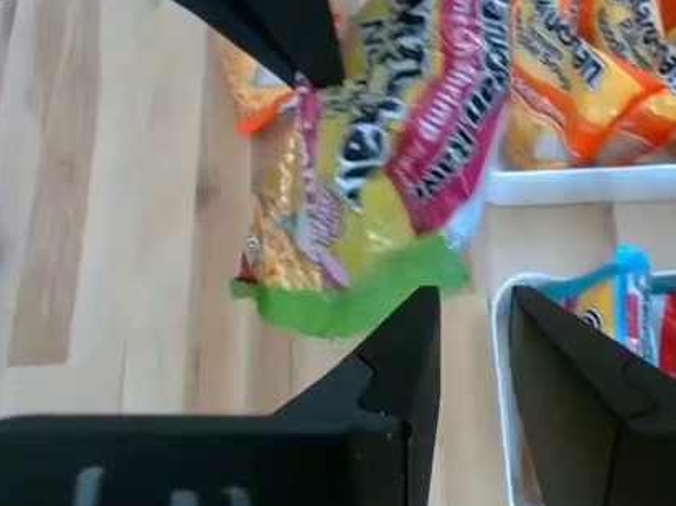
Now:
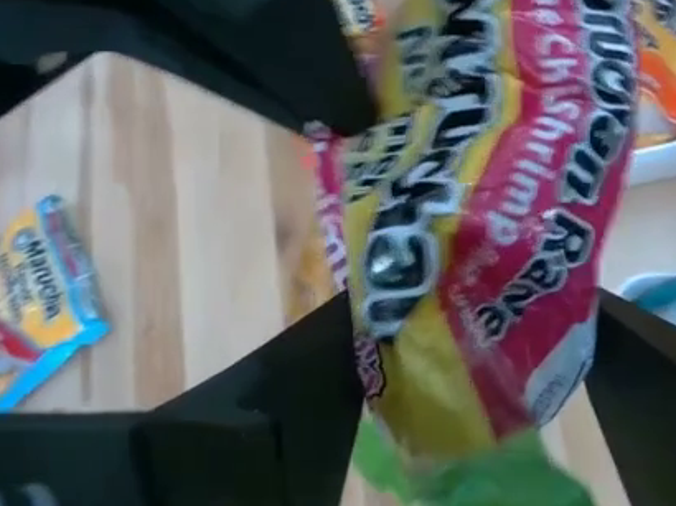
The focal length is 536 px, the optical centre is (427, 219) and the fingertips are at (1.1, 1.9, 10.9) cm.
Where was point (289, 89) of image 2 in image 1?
[290, 45]
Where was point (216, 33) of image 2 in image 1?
out of view
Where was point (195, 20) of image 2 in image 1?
out of view
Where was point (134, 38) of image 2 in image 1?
out of view
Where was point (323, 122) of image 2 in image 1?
[306, 76]
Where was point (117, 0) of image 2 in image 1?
out of view
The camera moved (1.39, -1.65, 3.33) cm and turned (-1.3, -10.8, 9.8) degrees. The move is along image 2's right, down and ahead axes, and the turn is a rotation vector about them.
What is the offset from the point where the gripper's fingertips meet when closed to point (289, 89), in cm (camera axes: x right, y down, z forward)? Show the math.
Same point in image 1: (290, 45)
Lens distortion: small
Without the rotation = (290, 45) rotated by (1.3, 10.8, -9.8) degrees = (365, 54)
Shift in x = 365 - 289 = 76 px
Pixels from centre = 365 - 427 = -62 px
Depth = (focal length * move right - pixels from centre * move ahead) / shift = (536 * 1.39 - (-62) * 3.33) / 76 = (745.04 - (-206.46)) / 76 = 951.5 / 76 = 12.5 cm
Right of the camera = (x - centre x) * depth / focal length = (289 - 427) * 12.5 / 536 = -3.2 cm
Down from the camera = (y - centre y) * depth / focal length = (89 - 219) * 12.5 / 536 = -3.0 cm
Offset = (right, down, depth) - fingertips = (-3.2, -3.0, 12.5) - (1.1, 1.9, 10.9) = (-4.3, -4.9, 1.6) cm
Would closing now pinch that exact spot? no
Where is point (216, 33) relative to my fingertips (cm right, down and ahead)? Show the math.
Same point in image 1: out of view, so can't triangulate
Depth by eye: about 10.6 cm
Right of the camera = (x - centre x) * depth / focal length = (216 - 427) * 10.6 / 536 = -4.2 cm
Down from the camera = (y - centre y) * depth / focal length = (33 - 219) * 10.6 / 536 = -3.7 cm
Offset = (right, down, depth) - fingertips = (-4.2, -3.7, 10.6) - (1.1, 1.9, 10.9) = (-5.3, -5.6, -0.3) cm
Would closing now pinch that exact spot? no
